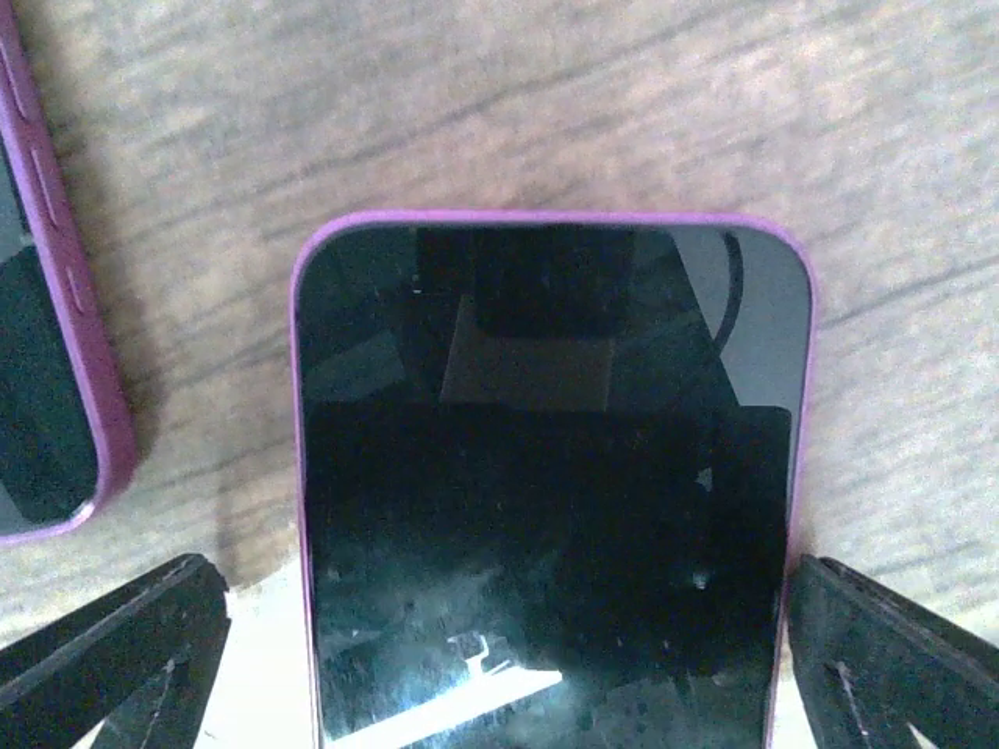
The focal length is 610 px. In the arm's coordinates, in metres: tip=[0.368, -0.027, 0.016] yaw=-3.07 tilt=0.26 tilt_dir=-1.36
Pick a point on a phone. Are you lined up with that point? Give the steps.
Phone: at (550, 401)
Spot straight below the gripper: (506, 594)
Error right in the image ~ 0.006 m
Error up in the image ~ 0.032 m
Image right, in the arm's axes = (cos(yaw), sin(yaw)) = (cos(-3.07), sin(-3.07)) = (-0.997, -0.072)
Image up, in the arm's axes = (-sin(yaw), cos(yaw)) = (0.072, -0.997)
Move = error right * image right + error up * image up = 0.006 * (-0.997, -0.072) + 0.032 * (0.072, -0.997) = (-0.004, -0.032) m
Goal = tip + move = (0.368, -0.027) + (-0.004, -0.032) = (0.364, -0.059) m
Length of the move = sqrt((-0.004)**2 + (-0.032)**2) = 0.032 m
Lined up (within 0.02 m)? 0.032 >= 0.02, so no
